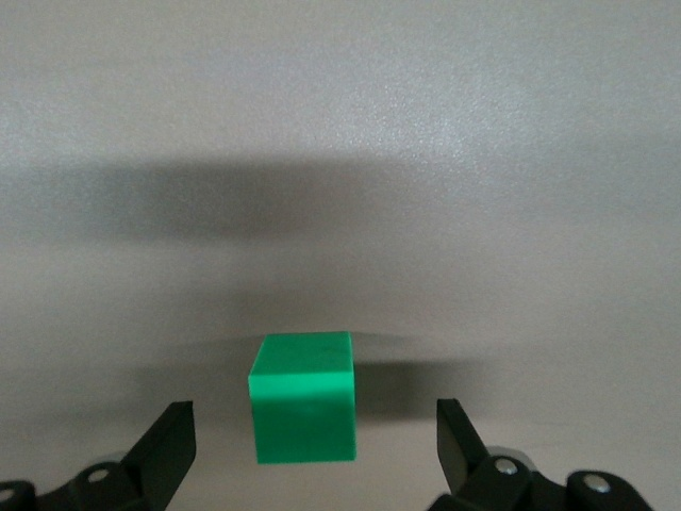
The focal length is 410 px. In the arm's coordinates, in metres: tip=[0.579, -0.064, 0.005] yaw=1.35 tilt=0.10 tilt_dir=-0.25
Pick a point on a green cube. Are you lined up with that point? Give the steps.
Green cube: pixel (301, 378)
Where the gripper would land: (316, 407)
Gap right in the picture: about -0.003 m
Gap up in the picture: about 0.028 m
Picture right, in the arm's axes = (cos(yaw), sin(yaw)) = (cos(1.35), sin(1.35)) = (0.219, 0.976)
Picture up, in the arm's axes = (-sin(yaw), cos(yaw)) = (-0.976, 0.219)
Move = gap right * picture right + gap up * picture up = -0.003 * (0.219, 0.976) + 0.028 * (-0.976, 0.219) = (-0.028, 0.003) m
Target = tip + move = (0.579, -0.064) + (-0.028, 0.003) = (0.551, -0.061) m
Length of the move = sqrt((-0.028)^2 + 0.003^2) = 0.028 m
Lined up (within 0.02 m)? 0.028 >= 0.02, so no
